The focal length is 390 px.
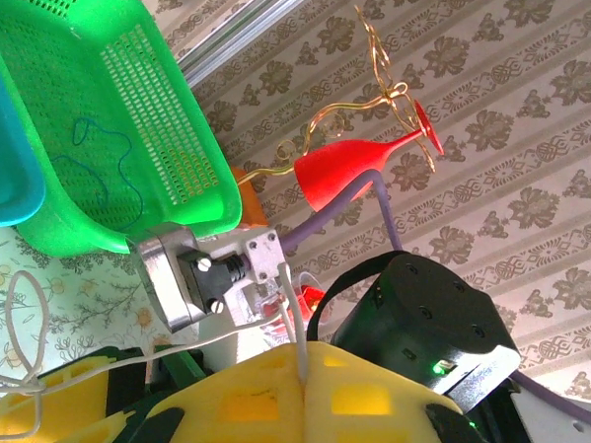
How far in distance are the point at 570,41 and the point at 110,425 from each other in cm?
72.6

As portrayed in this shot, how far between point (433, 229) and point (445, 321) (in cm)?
52.5

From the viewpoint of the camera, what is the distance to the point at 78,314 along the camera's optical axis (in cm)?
34.2

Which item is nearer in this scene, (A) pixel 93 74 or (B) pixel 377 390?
(B) pixel 377 390

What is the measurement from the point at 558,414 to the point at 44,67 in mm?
577

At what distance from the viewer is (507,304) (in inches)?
24.42

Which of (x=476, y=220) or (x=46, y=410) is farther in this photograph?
(x=476, y=220)

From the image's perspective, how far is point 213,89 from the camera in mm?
783

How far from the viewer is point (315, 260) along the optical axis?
2.377 feet

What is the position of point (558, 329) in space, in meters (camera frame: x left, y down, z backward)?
(-0.416, 0.170, -0.598)

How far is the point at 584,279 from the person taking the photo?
22.88 inches

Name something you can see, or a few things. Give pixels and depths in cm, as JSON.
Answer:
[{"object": "green basket", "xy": [127, 104], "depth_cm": 52.0}]

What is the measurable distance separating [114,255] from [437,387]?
35.6 cm

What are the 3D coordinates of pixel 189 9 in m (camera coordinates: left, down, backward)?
(0.181, -0.363, -0.654)

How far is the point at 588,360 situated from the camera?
1.925ft

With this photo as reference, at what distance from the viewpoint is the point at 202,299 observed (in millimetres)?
161

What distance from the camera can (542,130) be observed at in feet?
1.926

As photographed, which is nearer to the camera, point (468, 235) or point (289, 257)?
point (468, 235)
